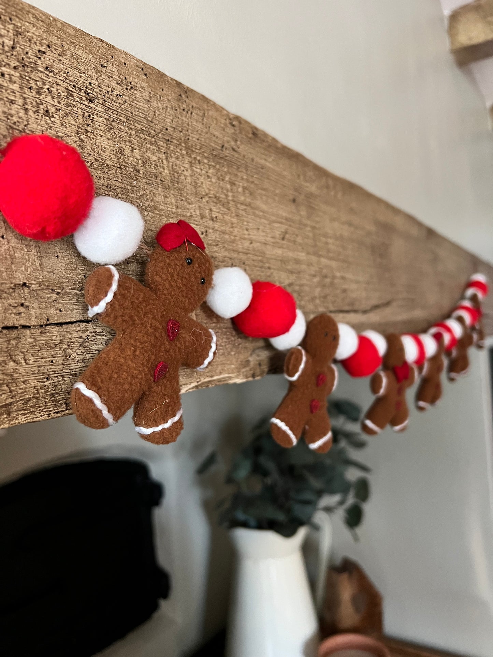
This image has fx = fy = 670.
Taking its longest dimension, the gingerbread man ornament at (148, 337) measures about 89 mm.
The gingerbread man ornament at (148, 337) is roughly 54 mm across.
In reality, the white felt ball at (110, 231) is 28 mm wide.
The real width of the red felt ball at (267, 311) is roughly 30 mm.
